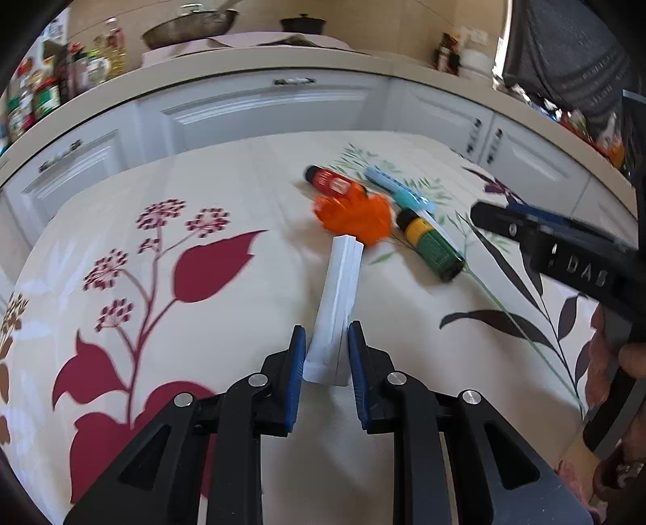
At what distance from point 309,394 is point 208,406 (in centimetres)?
5.7

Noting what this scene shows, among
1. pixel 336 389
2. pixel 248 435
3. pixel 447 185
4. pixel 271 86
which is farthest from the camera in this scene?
pixel 271 86

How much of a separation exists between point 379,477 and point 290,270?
138 mm

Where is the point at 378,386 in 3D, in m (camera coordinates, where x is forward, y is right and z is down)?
(0.077, 0.018, 0.039)

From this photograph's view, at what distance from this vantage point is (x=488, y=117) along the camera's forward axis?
50.6 cm

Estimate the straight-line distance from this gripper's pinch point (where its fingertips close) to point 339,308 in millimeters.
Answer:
17

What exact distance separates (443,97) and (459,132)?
12.6 cm

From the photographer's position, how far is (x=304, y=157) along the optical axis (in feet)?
0.99

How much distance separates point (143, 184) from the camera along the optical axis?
0.822ft

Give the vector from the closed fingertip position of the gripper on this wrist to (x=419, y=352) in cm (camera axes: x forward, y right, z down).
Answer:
(0.2, 5.4, 1.3)

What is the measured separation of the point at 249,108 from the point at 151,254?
503 mm

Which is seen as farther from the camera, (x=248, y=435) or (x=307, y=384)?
(x=307, y=384)

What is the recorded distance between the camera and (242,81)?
42.5cm

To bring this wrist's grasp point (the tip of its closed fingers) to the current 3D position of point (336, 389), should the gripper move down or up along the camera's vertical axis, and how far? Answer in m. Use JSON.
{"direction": "down", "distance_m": 0.026}

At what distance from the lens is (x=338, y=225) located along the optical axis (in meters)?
0.18

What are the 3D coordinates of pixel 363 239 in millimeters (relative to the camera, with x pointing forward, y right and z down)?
(177, 26, -23)

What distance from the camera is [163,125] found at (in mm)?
382

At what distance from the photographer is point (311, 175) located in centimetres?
23.7

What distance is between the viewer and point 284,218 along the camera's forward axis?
207 millimetres

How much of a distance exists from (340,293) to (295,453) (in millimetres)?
88

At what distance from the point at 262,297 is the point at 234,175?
0.18 metres

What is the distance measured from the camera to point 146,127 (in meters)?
0.35

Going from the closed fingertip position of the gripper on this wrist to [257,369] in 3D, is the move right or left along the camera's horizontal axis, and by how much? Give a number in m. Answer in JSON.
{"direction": "left", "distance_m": 0.036}

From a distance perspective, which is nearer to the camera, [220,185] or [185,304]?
[185,304]

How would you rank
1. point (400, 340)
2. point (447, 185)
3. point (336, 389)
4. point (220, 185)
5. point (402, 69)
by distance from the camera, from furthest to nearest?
1. point (402, 69)
2. point (447, 185)
3. point (220, 185)
4. point (400, 340)
5. point (336, 389)

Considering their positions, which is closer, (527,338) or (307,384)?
(307,384)

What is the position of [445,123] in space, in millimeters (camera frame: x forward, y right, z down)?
(632, 384, -477)
